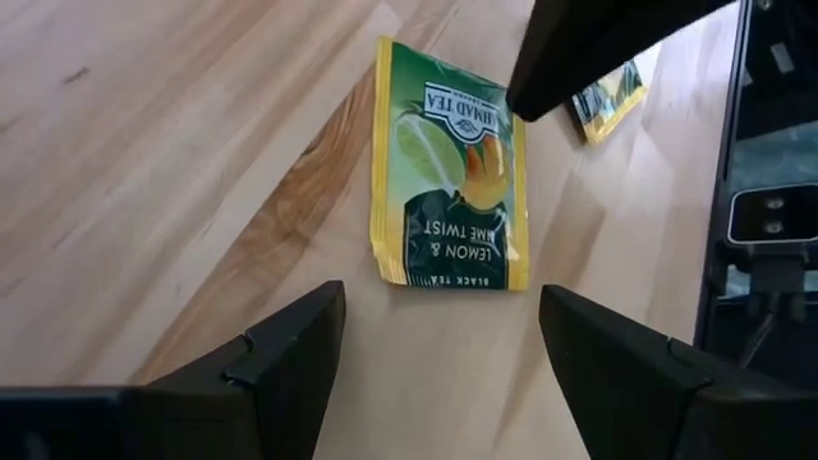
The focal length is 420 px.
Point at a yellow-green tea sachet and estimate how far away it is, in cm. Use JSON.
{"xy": [450, 215], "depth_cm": 12.7}
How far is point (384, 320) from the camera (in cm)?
11.3
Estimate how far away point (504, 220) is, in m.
0.141
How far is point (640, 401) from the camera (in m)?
0.068
